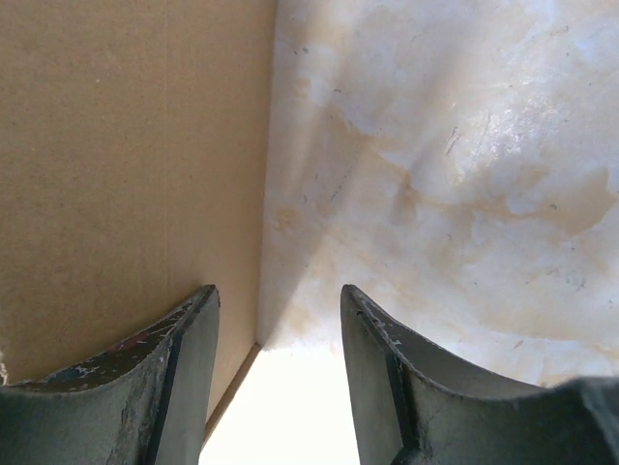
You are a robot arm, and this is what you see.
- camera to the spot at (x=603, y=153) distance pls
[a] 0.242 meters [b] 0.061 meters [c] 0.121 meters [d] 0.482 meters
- c
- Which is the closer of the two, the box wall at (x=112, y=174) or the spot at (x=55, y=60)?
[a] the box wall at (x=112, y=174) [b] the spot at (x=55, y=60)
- b
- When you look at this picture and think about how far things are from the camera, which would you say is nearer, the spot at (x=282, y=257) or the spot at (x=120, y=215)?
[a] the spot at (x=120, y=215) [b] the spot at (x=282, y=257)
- a
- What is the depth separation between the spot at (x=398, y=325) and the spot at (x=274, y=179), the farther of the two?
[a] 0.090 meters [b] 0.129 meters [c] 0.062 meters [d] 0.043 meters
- a
